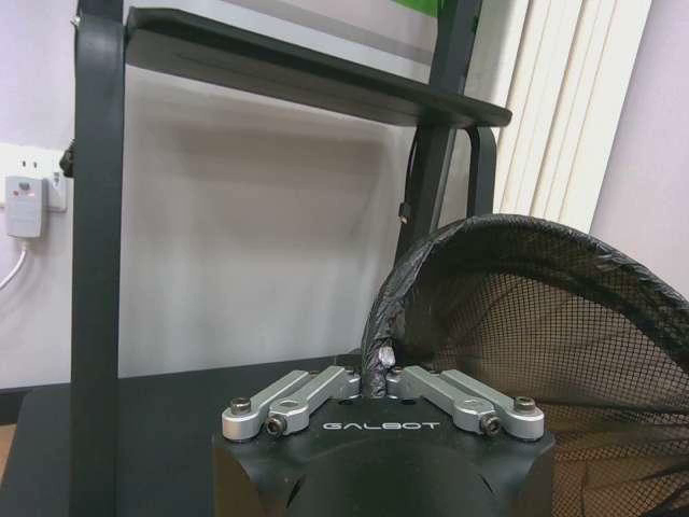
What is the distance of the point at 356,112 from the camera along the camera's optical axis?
0.697 meters

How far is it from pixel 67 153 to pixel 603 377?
0.537 meters

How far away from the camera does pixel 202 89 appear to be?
2.181 ft

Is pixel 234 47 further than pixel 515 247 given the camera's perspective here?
Yes

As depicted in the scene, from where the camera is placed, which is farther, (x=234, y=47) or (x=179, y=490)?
(x=179, y=490)

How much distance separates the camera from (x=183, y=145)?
67.5 centimetres

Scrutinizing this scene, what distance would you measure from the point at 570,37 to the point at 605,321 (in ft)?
2.431

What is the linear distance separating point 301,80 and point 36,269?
19.41 inches

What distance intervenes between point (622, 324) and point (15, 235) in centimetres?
71.0

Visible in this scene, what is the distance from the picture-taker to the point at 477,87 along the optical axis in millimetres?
799

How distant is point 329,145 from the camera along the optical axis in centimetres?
78.9

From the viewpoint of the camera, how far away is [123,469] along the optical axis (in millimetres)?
511

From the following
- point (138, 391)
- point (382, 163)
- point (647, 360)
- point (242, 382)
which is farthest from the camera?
point (382, 163)

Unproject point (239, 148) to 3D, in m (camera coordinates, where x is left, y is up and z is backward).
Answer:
(0.183, 0.198, -0.715)

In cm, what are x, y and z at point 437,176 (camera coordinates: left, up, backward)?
(-16.3, 16.1, -76.9)

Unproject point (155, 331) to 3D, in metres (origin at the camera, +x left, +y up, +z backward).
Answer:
(0.336, -0.116, -0.735)

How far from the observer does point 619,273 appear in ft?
0.851

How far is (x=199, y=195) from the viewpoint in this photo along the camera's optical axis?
70.8 cm

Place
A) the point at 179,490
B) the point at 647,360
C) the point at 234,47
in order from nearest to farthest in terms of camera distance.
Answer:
the point at 647,360 → the point at 234,47 → the point at 179,490

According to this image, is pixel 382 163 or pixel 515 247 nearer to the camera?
pixel 515 247

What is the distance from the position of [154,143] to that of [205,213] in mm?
134

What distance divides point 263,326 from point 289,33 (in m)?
0.527

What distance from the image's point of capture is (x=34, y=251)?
0.623 m
